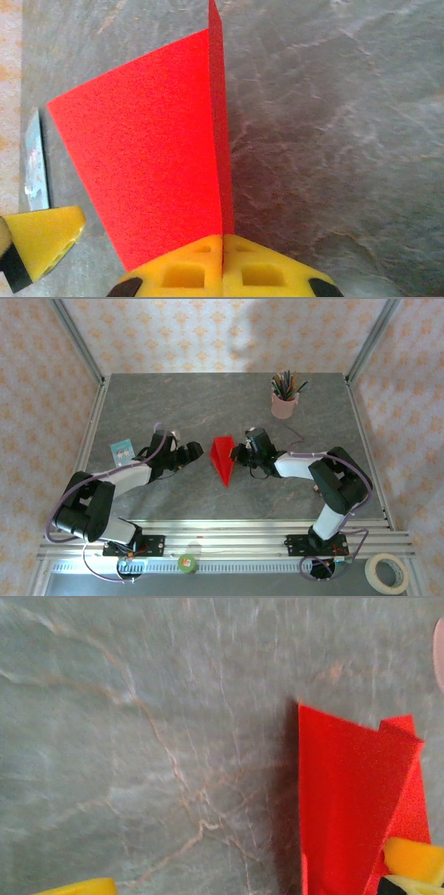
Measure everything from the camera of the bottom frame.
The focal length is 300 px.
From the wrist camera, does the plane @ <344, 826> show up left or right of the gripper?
right
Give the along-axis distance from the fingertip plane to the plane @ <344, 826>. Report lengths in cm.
6.1
